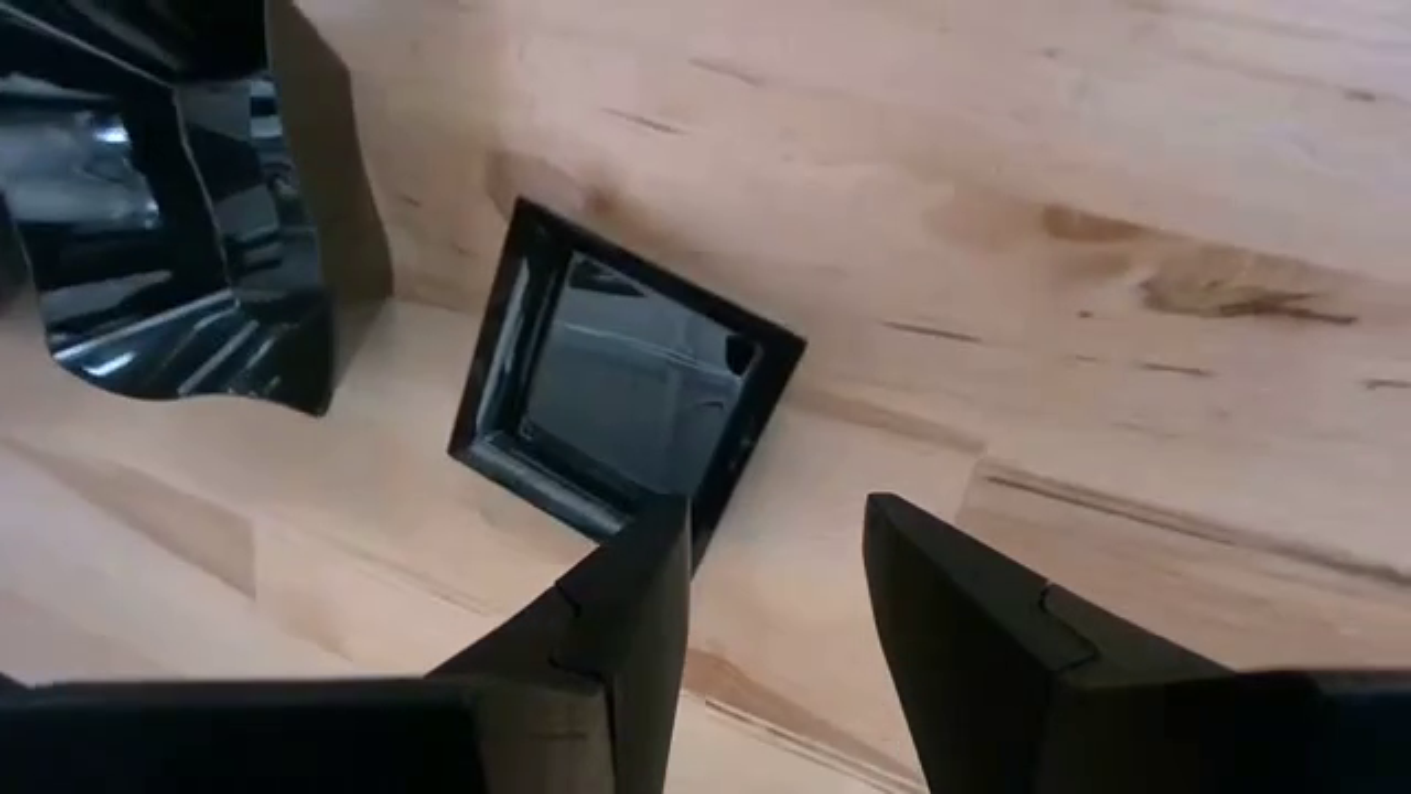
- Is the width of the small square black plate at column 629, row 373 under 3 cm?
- No.
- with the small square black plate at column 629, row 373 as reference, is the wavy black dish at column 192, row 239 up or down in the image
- Up.
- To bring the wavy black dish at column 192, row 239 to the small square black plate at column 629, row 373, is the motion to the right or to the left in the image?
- Right.
